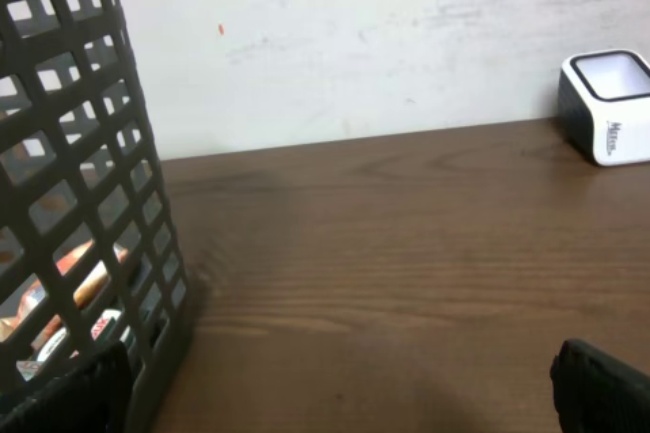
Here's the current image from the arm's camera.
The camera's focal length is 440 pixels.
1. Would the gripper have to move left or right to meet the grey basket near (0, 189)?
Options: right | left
left
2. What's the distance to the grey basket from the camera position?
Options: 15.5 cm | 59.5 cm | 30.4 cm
15.5 cm
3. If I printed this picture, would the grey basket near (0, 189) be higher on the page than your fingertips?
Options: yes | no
yes
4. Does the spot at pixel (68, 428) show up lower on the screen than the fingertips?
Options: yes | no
yes
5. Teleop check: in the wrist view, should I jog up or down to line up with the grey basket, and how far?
Up by 1.0 cm.
